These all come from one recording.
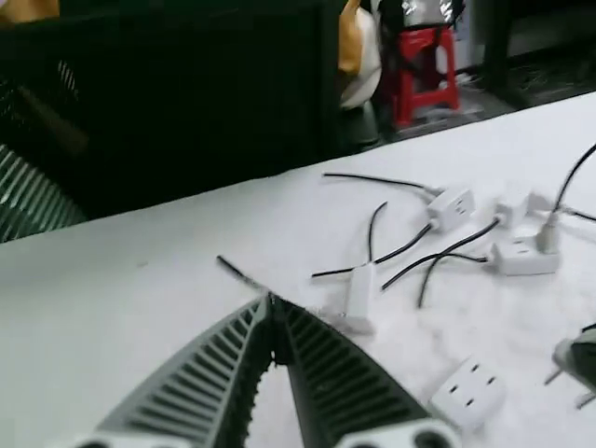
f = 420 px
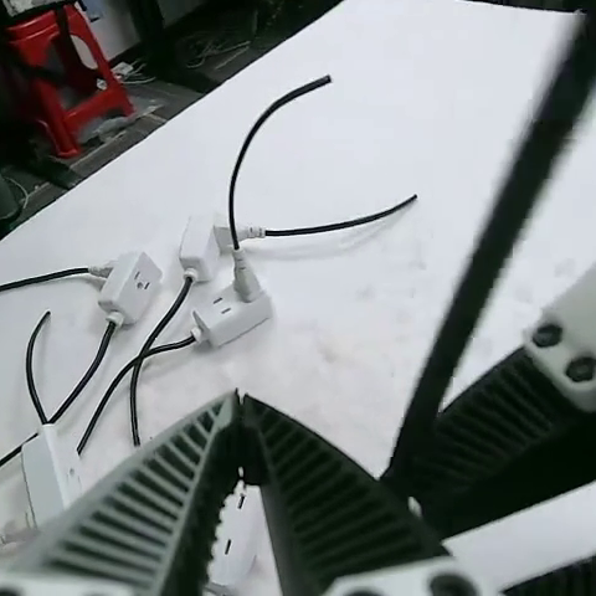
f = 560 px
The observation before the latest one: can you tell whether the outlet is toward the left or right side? right
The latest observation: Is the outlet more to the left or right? left
